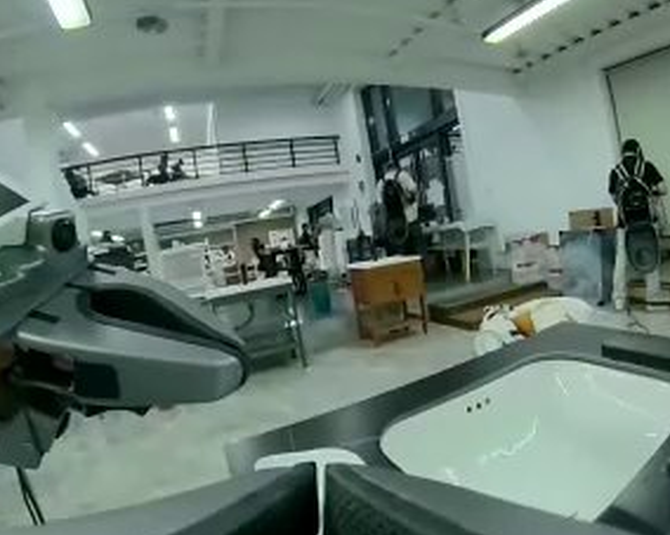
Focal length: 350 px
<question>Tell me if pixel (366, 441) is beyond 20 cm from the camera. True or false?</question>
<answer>True</answer>
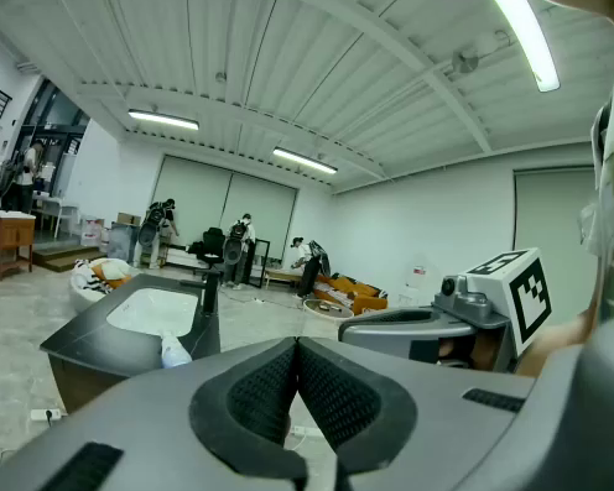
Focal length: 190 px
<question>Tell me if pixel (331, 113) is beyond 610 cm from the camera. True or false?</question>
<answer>False</answer>
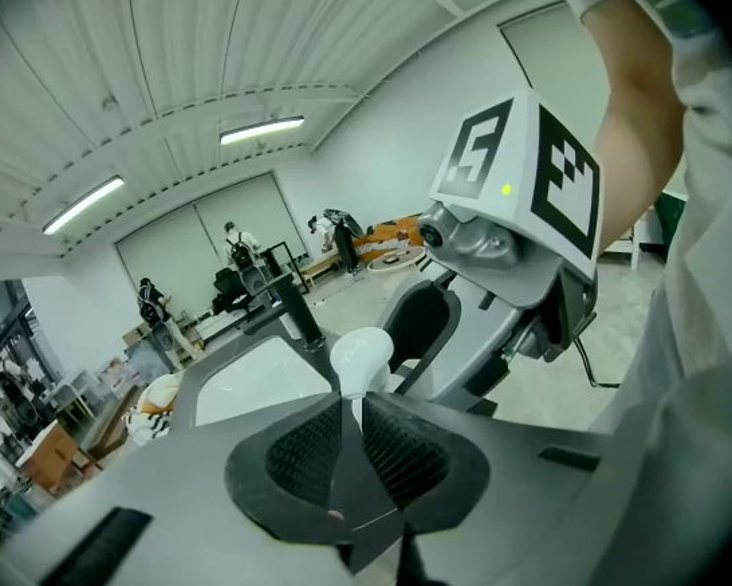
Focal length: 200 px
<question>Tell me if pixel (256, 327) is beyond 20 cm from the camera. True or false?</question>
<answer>True</answer>
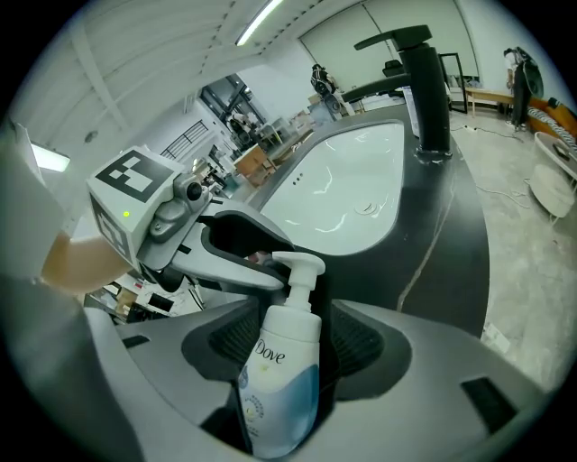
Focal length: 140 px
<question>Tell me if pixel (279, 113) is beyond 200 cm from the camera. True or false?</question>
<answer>True</answer>
